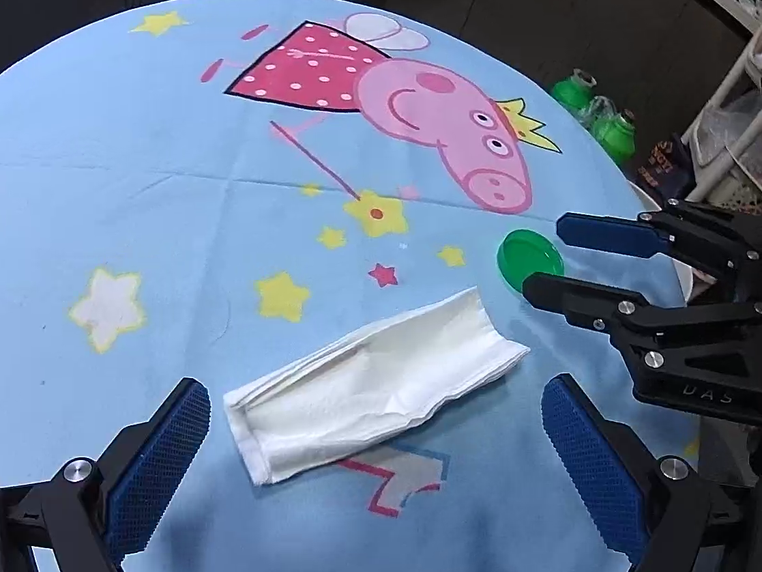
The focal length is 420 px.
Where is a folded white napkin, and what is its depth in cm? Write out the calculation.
Location: (373, 381)
Endpoints: (352, 332), (398, 433)
Size in pixels = √((398 - 352)² + (433 - 332)²) = 111 px
Actual size ≈ 4.2 cm
Distance = focal length × actual size / size in pixels = 420 × 4.2 / 111 = 15.9 cm
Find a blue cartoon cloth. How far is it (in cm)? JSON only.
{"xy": [69, 193], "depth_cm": 17.3}
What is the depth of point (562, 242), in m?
0.225
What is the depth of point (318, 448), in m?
0.134
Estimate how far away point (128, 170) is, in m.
0.189
